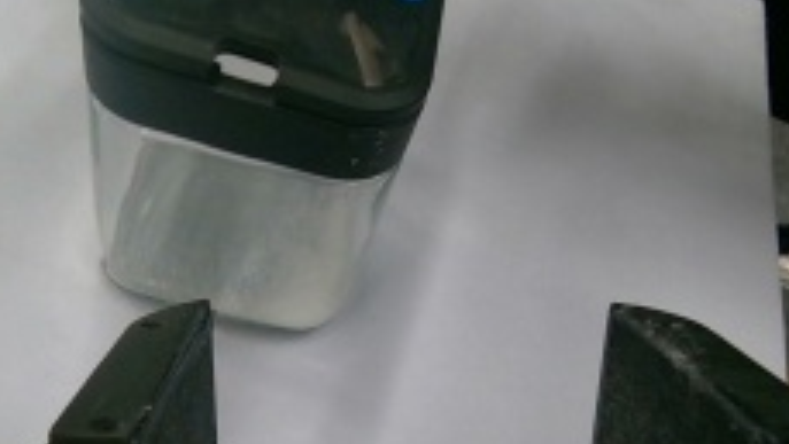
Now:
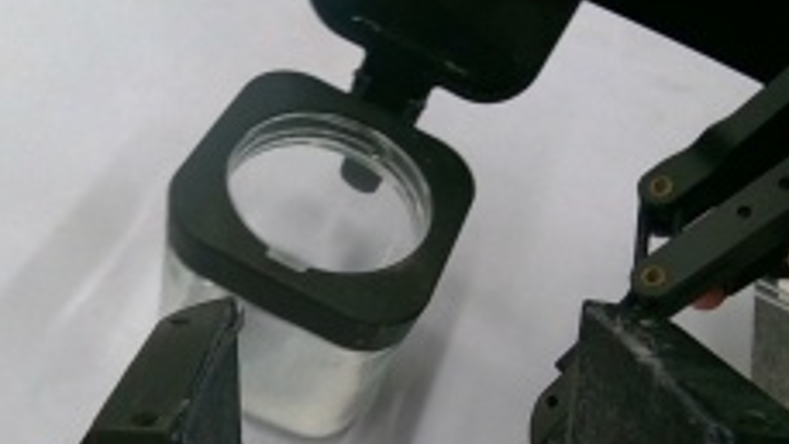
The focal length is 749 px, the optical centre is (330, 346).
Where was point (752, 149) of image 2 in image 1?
out of view
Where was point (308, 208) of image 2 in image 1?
hidden
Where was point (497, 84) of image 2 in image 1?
out of view
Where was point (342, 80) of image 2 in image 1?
out of view
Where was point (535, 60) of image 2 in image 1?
out of view
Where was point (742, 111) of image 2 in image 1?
out of view
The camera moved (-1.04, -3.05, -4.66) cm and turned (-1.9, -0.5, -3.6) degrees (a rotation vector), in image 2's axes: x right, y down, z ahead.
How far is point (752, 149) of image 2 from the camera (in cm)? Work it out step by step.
Same point in image 1: out of view, so can't triangulate
Depth ≈ 17.1 cm
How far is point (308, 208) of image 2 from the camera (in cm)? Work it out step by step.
Same point in image 1: hidden, so can't triangulate
Depth ≈ 30.2 cm
